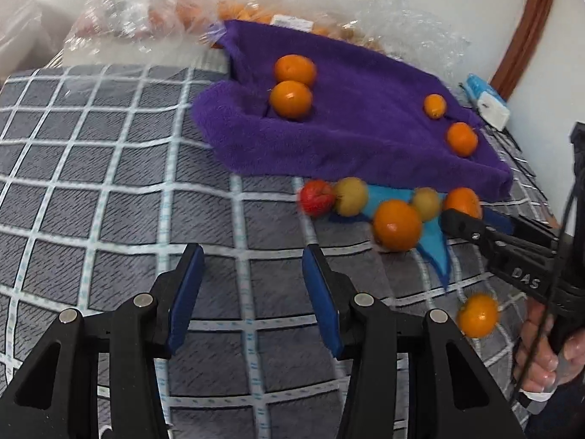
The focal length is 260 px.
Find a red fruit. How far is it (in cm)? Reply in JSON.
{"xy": [317, 194], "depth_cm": 15.1}
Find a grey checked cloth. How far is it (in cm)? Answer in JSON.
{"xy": [81, 196], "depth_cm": 13.6}
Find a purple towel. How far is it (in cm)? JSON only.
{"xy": [367, 126], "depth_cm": 22.8}
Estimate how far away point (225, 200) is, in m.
0.155
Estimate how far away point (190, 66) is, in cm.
23.5
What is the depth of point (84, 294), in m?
0.103
